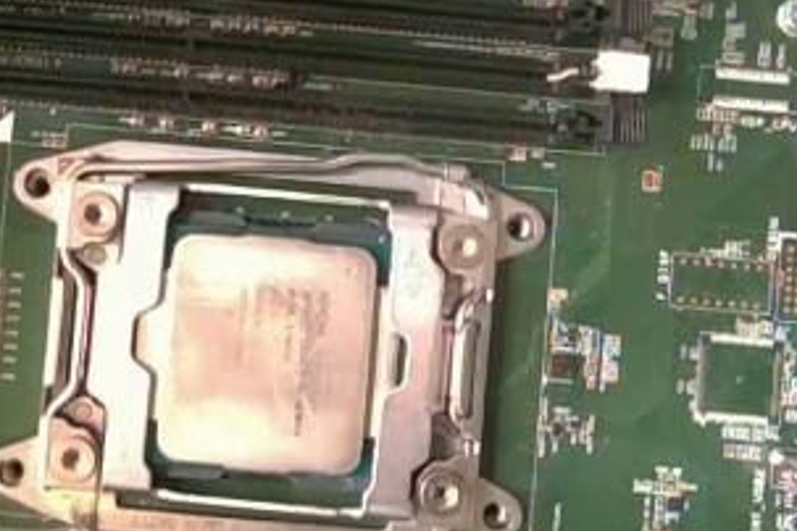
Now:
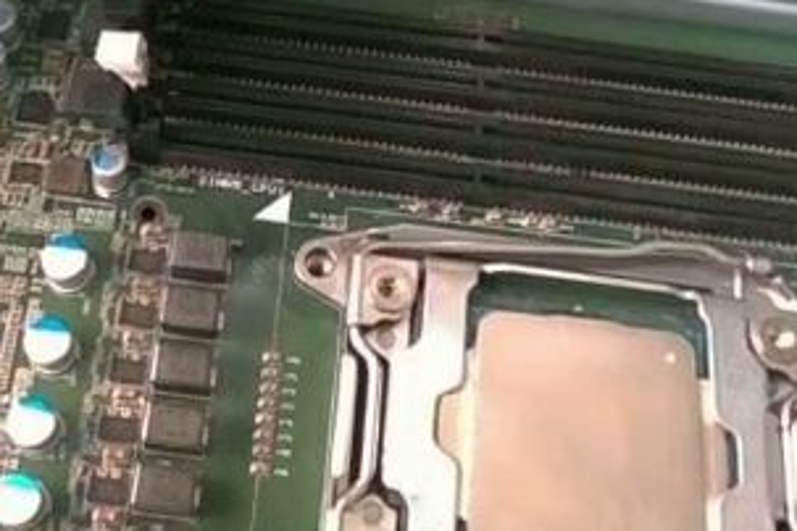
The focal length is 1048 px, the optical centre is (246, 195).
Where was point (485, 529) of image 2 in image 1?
[172, 429]
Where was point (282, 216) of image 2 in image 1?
[6, 137]
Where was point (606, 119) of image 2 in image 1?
[327, 19]
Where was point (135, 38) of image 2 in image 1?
out of view
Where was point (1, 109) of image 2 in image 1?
out of view
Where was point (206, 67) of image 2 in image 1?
out of view
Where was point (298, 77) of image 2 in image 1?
out of view
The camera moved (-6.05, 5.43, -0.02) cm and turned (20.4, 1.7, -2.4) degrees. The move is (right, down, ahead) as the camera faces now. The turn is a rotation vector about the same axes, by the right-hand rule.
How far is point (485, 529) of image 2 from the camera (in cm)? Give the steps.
Match in image 1: (172, 429)
Lens distortion: small
With the camera's turn undone = (172, 429) rotated by (-20.4, -1.7, 2.4) degrees = (106, 872)
Disparity in x = 106 - 485 = -379 px
Pixels from centre = 106 - 246 = -140 px
Depth = (focal length * move right - pixels from centre * move ahead) / disparity = (1048 * (-6.05) - (-140) * (-0.02)) / (-379) = (-6340.4 - 2.8) / (-379) = -6343.2 / (-379) = 16.7 cm
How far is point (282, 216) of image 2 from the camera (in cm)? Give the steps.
Match in image 1: (6, 137)
Lens distortion: small
With the camera's turn undone = (6, 137) rotated by (-20.4, -1.7, 2.4) degrees = (-44, 509)
Disparity in x = -44 - 282 = -326 px
Pixels from centre = -44 - 246 = -290 px
Depth = (focal length * move right - pixels from centre * move ahead) / disparity = (1048 * (-6.05) - (-290) * (-0.02)) / (-326) = (-6340.4 - 5.8) / (-326) = -6346.2 / (-326) = 19.5 cm
